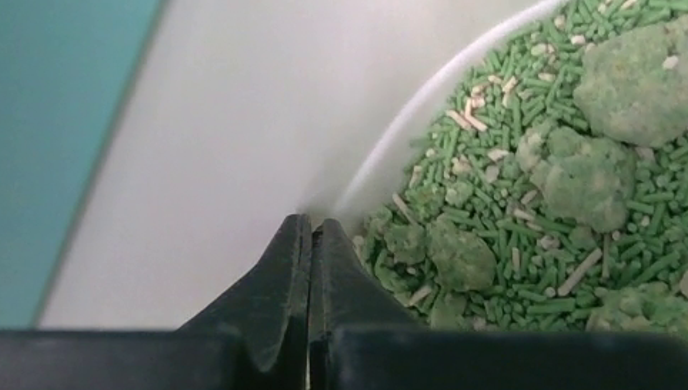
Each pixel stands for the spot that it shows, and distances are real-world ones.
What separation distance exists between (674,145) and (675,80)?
0.012 metres

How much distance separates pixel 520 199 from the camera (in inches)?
5.16

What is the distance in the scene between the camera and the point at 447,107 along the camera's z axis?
0.487 ft

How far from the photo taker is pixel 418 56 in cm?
15.1

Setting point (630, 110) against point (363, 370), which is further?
point (630, 110)

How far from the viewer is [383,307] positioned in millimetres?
92

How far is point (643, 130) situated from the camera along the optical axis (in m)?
0.120

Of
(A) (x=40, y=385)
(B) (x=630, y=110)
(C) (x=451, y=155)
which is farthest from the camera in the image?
(C) (x=451, y=155)

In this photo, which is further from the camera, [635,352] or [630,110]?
[630,110]

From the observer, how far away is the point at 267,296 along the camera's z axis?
0.311ft

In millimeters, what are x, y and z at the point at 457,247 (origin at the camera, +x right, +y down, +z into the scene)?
(25, 11, 137)

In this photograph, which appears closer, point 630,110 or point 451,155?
point 630,110

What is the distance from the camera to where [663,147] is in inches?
4.78

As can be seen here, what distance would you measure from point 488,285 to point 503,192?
0.020 metres

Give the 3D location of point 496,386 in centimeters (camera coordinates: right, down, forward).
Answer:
(0.8, 1.0, 3.3)

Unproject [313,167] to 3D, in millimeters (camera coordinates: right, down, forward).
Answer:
(-8, -7, 157)

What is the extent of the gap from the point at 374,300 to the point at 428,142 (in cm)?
6.4

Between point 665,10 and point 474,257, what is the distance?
6.5cm

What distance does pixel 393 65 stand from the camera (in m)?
0.152

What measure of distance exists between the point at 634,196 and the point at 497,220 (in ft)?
0.089

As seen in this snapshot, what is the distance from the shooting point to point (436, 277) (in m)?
0.139

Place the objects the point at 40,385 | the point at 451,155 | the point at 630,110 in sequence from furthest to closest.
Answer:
1. the point at 451,155
2. the point at 630,110
3. the point at 40,385

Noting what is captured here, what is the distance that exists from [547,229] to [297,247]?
51 millimetres
